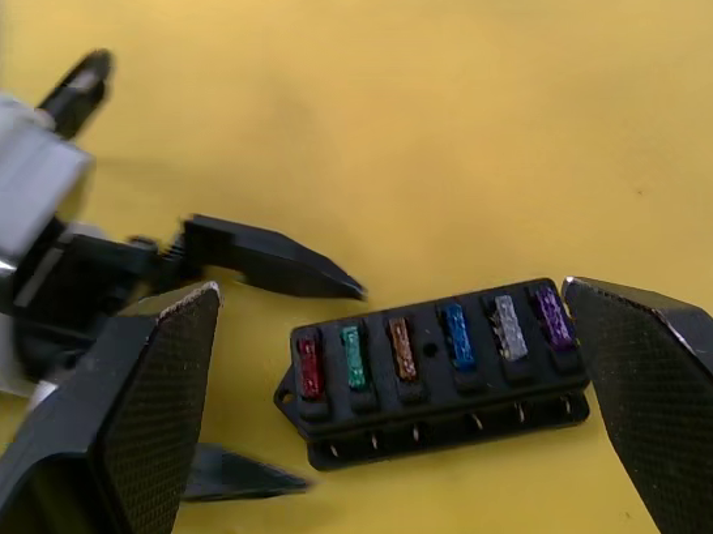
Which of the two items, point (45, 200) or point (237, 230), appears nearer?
point (45, 200)

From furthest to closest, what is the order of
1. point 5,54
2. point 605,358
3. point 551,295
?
1. point 5,54
2. point 551,295
3. point 605,358

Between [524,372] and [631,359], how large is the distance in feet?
0.253

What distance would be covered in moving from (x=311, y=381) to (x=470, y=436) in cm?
5.5

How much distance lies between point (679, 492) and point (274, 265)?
15.2cm

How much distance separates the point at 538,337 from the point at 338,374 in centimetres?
6.5

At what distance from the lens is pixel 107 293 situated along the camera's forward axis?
17.1 centimetres

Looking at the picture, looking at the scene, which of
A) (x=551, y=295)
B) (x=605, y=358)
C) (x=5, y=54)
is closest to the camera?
(x=605, y=358)

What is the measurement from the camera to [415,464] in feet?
0.581

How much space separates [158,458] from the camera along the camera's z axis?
0.236 feet

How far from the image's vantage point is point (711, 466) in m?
0.064

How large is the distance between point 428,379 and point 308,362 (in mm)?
40

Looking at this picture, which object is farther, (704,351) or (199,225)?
(199,225)

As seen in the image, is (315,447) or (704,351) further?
(315,447)

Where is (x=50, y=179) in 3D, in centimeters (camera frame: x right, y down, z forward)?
(-7.7, -2.2, 12.5)

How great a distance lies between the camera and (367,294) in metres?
0.206

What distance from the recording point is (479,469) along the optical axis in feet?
0.569

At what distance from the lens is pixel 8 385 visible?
17.1 cm

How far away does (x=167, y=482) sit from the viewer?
75 mm

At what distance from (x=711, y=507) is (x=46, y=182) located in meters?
0.145

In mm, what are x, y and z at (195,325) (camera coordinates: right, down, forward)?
(-29, 10, 90)

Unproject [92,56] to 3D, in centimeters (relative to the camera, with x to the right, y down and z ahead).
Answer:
(-8.8, -7.0, 16.4)

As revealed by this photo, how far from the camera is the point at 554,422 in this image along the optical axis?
0.550ft
